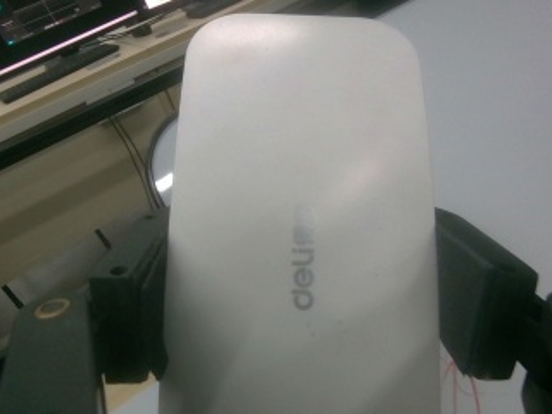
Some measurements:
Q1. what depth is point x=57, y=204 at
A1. 125.5 cm

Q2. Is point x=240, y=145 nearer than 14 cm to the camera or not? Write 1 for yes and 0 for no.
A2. 1

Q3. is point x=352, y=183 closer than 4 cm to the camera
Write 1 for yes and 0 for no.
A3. 0

